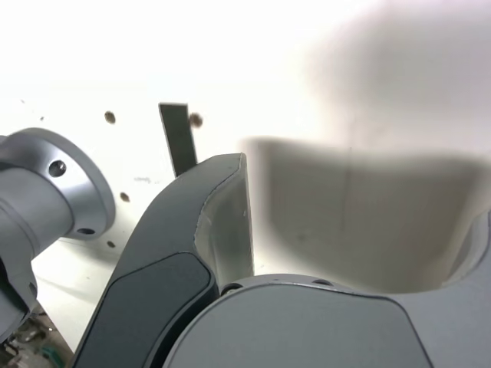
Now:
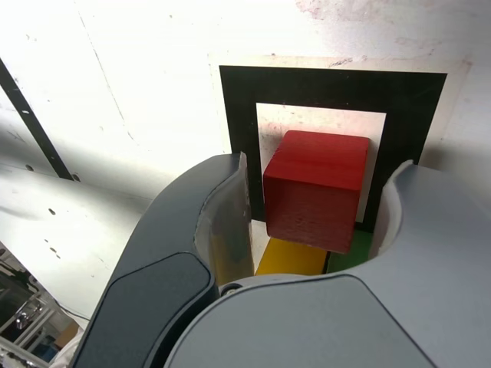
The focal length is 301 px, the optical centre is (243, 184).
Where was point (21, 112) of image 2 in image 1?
hidden
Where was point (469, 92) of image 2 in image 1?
out of view
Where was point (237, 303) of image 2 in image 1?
on the gripper
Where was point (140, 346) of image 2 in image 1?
on the gripper
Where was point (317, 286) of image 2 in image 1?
on the gripper
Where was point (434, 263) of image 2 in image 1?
out of view
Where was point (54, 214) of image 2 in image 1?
hidden
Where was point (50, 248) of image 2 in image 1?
hidden
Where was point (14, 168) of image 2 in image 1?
hidden
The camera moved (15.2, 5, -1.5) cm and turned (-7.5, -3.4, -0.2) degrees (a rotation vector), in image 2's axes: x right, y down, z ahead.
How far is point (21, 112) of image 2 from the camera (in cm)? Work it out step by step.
Match in image 1: hidden, so can't triangulate
Depth: about 23.9 cm
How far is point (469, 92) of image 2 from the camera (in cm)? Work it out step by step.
Match in image 1: out of view, so can't triangulate
Depth: about 11.4 cm
